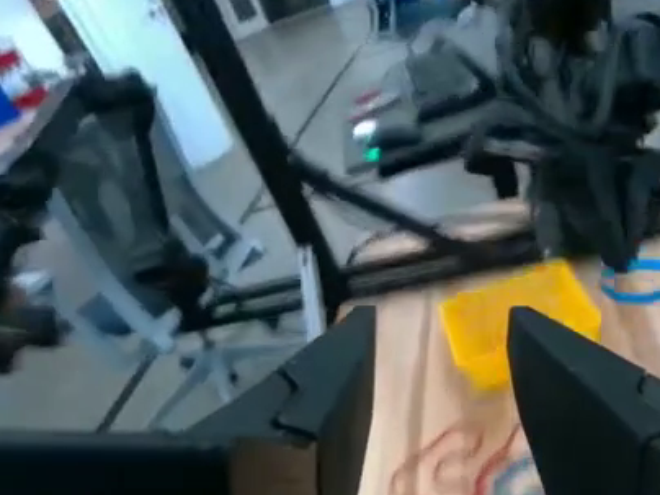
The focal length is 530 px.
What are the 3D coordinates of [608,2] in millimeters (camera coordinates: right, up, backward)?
(184, 163, -326)

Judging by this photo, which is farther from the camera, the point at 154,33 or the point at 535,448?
the point at 154,33

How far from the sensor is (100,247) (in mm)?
1455

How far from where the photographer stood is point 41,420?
8.005ft

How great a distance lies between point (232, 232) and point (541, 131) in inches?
63.16

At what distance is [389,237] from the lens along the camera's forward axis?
87.2cm

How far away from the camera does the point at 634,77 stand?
0.983 ft

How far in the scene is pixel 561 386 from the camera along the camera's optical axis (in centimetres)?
7.5

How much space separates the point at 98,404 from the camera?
2.357 m

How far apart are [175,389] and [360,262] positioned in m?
1.426

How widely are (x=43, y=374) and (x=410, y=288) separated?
2582 mm

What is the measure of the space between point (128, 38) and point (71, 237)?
2.906m

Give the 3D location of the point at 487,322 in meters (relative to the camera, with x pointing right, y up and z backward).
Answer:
(0.190, -0.090, -0.621)

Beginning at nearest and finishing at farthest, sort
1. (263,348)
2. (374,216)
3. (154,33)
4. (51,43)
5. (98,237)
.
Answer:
(374,216) < (98,237) < (263,348) < (154,33) < (51,43)

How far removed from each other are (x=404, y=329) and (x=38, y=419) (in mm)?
2305

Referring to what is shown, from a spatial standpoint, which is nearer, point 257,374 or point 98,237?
point 98,237

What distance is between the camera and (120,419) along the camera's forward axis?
7.224ft

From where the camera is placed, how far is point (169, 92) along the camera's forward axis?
4.077 meters

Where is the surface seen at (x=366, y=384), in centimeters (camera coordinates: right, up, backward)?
(0.7, -2.4, -9.3)

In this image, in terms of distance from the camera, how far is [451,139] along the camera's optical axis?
993 mm

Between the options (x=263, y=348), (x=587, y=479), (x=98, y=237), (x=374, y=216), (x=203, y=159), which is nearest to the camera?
(x=587, y=479)

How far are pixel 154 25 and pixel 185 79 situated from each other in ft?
1.363

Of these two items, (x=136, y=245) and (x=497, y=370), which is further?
(x=136, y=245)
